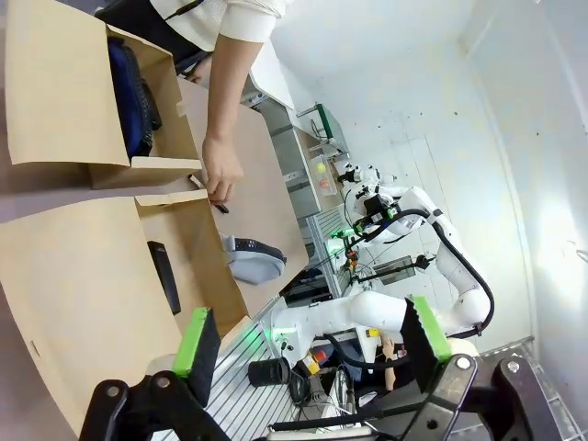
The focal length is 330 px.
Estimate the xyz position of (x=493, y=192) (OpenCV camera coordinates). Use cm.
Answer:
(210.0, -35.1, 304.5)

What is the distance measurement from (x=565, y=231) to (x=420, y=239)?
151.1cm

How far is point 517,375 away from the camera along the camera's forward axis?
79mm

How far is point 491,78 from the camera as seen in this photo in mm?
2581

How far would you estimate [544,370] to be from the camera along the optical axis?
2.82 meters

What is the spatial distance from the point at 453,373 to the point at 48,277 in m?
0.31

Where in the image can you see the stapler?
[166,277]

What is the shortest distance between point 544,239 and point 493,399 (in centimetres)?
337.5

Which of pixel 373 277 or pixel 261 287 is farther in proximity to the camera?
pixel 373 277

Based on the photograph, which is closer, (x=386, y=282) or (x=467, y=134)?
(x=386, y=282)

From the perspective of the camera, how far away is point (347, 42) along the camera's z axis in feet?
8.86

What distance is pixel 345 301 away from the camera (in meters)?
1.03

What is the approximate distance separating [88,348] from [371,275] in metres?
2.49

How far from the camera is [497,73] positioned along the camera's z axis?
2432 mm

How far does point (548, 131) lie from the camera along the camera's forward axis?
1.99 metres

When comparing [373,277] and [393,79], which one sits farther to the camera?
[393,79]

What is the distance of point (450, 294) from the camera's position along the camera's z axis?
333.0cm

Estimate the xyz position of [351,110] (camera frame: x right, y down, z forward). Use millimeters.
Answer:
(611, -1214, 3330)
